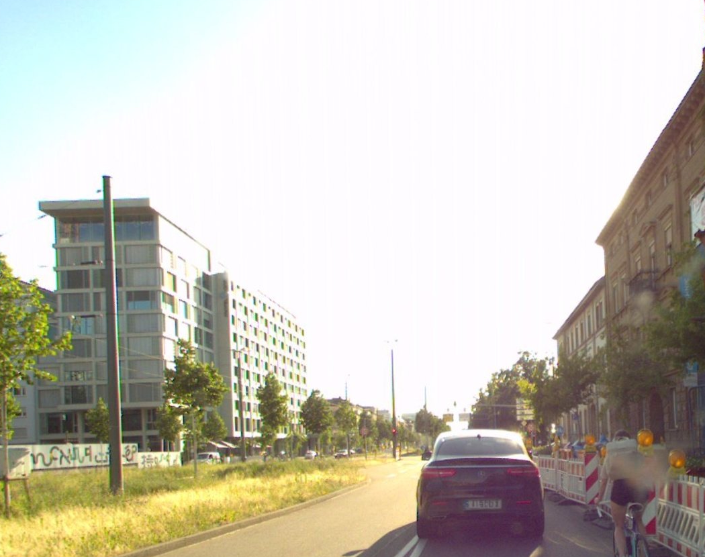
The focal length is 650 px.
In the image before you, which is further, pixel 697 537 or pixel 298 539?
pixel 298 539

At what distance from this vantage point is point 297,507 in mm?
14964

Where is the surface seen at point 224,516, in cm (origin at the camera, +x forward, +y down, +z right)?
(1253, 446, -242)

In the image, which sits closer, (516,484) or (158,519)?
(516,484)

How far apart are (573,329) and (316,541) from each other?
168 ft

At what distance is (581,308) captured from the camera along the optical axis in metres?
50.7

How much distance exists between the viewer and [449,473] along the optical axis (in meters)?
8.96

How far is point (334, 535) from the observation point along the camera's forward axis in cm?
1047

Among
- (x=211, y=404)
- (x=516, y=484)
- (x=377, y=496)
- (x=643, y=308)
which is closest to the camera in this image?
(x=516, y=484)

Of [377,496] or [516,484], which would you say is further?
[377,496]

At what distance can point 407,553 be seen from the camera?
8482 millimetres

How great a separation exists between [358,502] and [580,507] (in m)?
5.91

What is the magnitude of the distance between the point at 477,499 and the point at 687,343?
9.45m

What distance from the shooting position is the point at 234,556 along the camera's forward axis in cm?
881

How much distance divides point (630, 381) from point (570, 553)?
18.6 metres

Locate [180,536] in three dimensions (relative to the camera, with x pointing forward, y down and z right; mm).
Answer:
(10448, 4020, -2696)

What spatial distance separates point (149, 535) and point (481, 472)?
17.9ft

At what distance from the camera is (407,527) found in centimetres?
1104

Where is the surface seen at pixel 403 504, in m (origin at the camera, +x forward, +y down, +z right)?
(15.40, 5.40, 1.20)

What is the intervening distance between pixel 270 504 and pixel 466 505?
307 inches

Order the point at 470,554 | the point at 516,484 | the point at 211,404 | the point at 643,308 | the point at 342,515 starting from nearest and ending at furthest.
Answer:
1. the point at 470,554
2. the point at 516,484
3. the point at 342,515
4. the point at 211,404
5. the point at 643,308

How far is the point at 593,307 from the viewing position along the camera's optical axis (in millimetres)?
47301

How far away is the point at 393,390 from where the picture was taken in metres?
67.2
